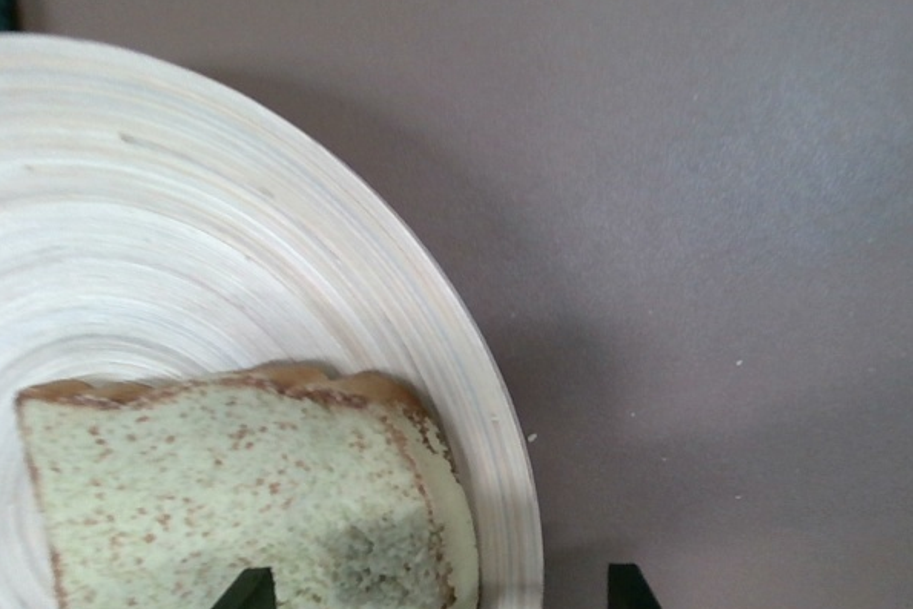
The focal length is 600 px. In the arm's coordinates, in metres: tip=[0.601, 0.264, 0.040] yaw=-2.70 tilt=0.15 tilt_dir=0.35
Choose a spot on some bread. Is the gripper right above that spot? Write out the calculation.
Bread: at (217, 483)
Spot straight below the gripper: (441, 579)
Gap right in the picture: about -0.068 m
Gap up in the picture: about 0.023 m
Picture right, in the arm's axes = (cos(yaw), sin(yaw)) = (cos(-2.70), sin(-2.70)) = (-0.904, -0.427)
Picture up, in the arm's axes = (-sin(yaw), cos(yaw)) = (0.427, -0.904)
Move = gap right * picture right + gap up * picture up = -0.068 * (-0.904, -0.427) + 0.023 * (0.427, -0.904) = (0.071, 0.008) m
New position = tip + move = (0.601, 0.264) + (0.071, 0.008) = (0.672, 0.272) m
Length of the move = sqrt(0.071^2 + 0.008^2) = 0.071 m
Lined up (within 0.02 m)? 0.071 >= 0.02, so no
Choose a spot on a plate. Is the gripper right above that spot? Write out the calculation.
Plate: at (171, 223)
Spot straight below the gripper: (441, 579)
Gap right in the picture: about -0.083 m
Gap up in the picture: about 0.100 m
Picture right, in the arm's axes = (cos(yaw), sin(yaw)) = (cos(-2.70), sin(-2.70)) = (-0.904, -0.427)
Picture up, in the arm's axes = (-sin(yaw), cos(yaw)) = (0.427, -0.904)
Move = gap right * picture right + gap up * picture up = -0.083 * (-0.904, -0.427) + 0.100 * (0.427, -0.904) = (0.118, -0.055) m
New position = tip + move = (0.601, 0.264) + (0.118, -0.055) = (0.719, 0.209) m
Length of the move = sqrt(0.118^2 + (-0.055)^2) = 0.130 m
Lined up (within 0.02 m)? 0.130 >= 0.02, so no
